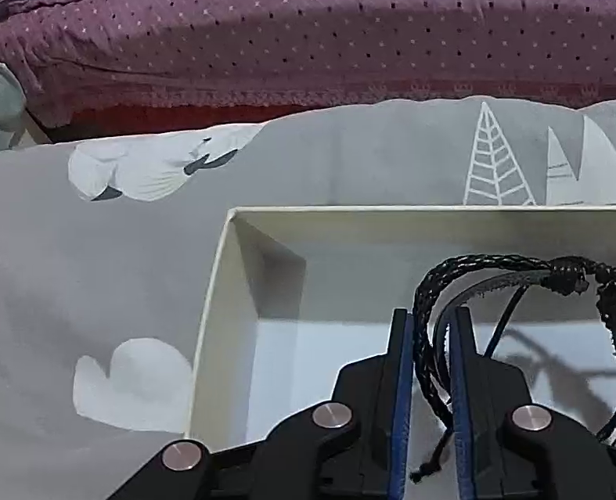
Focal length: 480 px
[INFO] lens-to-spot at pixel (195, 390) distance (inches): 5
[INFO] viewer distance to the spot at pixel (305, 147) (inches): 8
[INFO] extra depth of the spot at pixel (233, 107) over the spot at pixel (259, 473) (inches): 34
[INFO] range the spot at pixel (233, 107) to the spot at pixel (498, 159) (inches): 33
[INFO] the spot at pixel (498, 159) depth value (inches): 7
